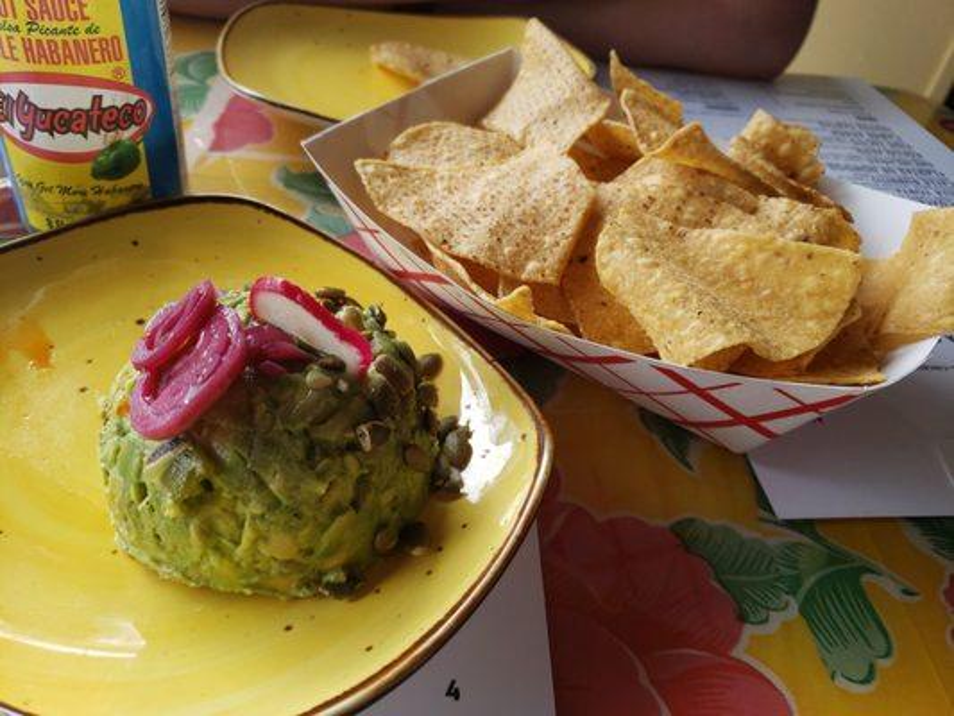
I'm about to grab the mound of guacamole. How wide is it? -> That'd be about 84 mm.
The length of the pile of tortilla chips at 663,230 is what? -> It measures roughly 188 mm.
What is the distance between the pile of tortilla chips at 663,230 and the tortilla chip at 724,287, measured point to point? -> ~25 mm
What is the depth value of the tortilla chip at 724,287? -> I'd say 375 mm.
